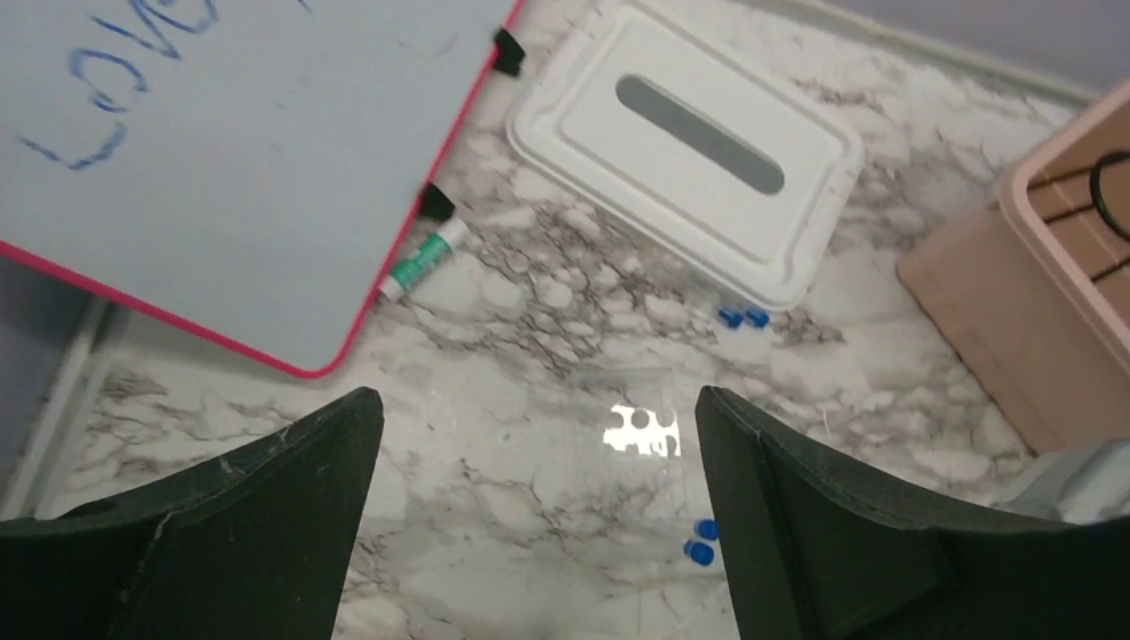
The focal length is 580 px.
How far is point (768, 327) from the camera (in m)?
0.488
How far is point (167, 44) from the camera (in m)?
0.294
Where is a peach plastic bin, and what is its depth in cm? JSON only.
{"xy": [1014, 276], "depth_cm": 41.6}
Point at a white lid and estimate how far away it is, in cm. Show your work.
Location: (684, 139)
Endpoints: (556, 56), (831, 232)
Span in pixels = √((831 - 556)² + (232 - 56)²) = 326 px
True span ≈ 28.7 cm
Distance = focal length · true span / span in pixels = 580 · 28.7 / 326 = 51.1 cm
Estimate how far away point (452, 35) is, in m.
0.434
